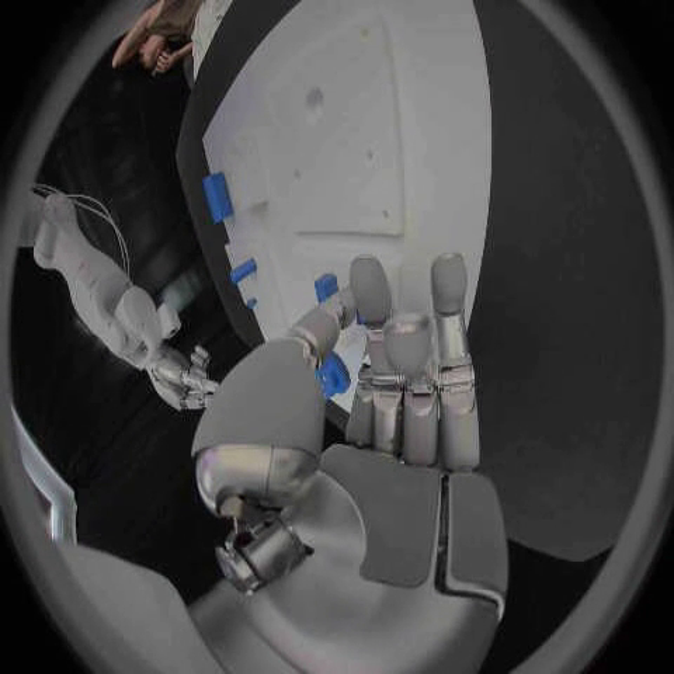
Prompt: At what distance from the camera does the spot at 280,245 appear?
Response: 8.8 in.

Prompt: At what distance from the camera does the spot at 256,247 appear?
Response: 10.2 in.

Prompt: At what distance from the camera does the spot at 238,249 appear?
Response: 11.8 in.

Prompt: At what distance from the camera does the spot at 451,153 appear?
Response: 3.2 in.

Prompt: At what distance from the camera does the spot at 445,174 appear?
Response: 3.5 in.

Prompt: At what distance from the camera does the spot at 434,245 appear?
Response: 4.6 in.

